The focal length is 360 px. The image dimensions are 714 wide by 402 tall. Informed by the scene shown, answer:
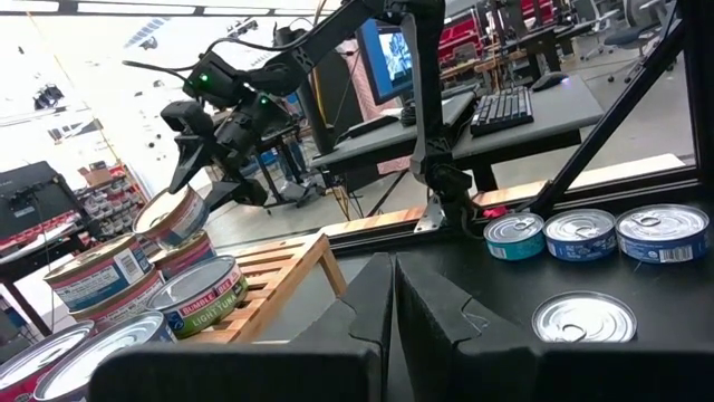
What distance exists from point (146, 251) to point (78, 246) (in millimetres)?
2905

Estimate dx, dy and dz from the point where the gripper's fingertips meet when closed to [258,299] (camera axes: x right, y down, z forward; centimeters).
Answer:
(-10.1, 6.6, 21.4)

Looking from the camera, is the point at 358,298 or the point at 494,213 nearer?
the point at 358,298

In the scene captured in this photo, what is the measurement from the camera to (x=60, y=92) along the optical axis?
4.209 metres

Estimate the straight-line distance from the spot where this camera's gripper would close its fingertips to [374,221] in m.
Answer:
0.734

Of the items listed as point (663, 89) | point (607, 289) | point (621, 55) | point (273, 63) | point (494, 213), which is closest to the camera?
point (607, 289)

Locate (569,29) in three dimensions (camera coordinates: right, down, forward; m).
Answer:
(1.881, -1.570, 3.211)

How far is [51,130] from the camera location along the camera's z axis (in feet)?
13.611

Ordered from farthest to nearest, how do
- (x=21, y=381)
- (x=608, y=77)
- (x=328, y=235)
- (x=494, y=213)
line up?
(x=608, y=77) → (x=328, y=235) → (x=494, y=213) → (x=21, y=381)

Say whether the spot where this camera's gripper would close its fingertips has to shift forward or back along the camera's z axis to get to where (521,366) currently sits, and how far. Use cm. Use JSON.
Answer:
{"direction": "back", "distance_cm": 7.1}

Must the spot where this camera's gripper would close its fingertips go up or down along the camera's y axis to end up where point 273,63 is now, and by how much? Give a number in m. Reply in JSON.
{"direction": "up", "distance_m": 0.222}

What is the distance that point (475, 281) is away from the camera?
51.1 cm

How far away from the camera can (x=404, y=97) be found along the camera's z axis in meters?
1.088

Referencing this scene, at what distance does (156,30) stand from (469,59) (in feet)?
12.863

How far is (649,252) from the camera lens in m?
0.407

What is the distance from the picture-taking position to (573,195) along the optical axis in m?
0.590

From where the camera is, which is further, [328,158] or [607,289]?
[328,158]

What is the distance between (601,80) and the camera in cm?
367.4

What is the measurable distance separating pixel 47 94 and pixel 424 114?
17.236ft

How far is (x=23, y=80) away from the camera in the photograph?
3978mm

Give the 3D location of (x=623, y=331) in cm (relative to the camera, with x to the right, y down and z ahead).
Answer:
(23.2, 11.2, 31.5)

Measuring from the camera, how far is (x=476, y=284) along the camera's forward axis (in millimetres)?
504

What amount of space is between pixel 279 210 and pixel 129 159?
84.96 inches

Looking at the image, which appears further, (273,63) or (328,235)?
(328,235)

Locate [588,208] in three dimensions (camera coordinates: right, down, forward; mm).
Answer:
(357, 6, 560)

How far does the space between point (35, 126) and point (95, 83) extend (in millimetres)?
838

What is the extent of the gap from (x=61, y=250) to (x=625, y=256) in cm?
326.8
